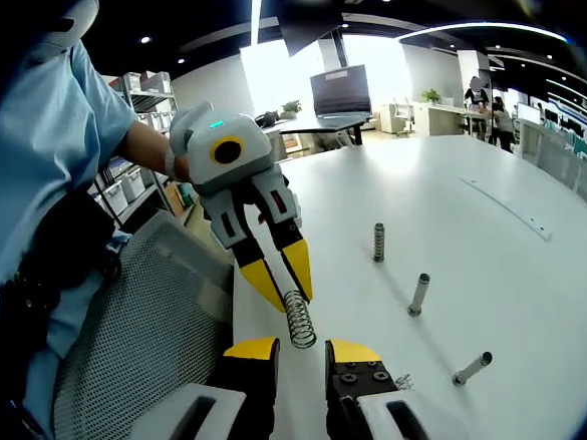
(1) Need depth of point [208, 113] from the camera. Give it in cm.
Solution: Around 16.6 cm
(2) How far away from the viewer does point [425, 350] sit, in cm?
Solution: Around 15.5 cm
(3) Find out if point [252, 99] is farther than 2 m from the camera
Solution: Yes
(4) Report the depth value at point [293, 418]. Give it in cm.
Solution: Around 13.0 cm
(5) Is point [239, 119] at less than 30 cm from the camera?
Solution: Yes
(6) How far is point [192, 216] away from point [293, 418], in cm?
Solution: Around 286.2 cm
